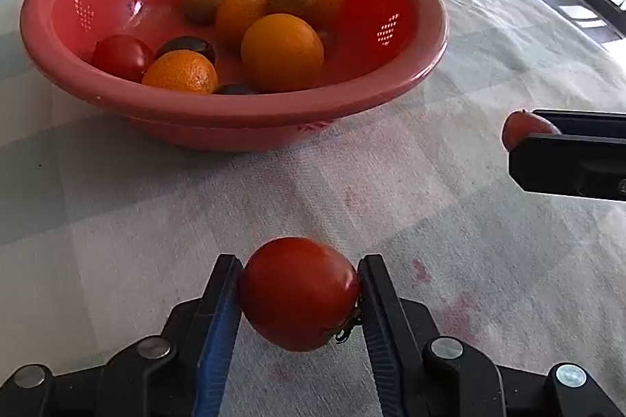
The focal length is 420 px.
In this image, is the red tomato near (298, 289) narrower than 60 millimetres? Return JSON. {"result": true}
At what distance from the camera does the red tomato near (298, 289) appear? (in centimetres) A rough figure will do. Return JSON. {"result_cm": 10}
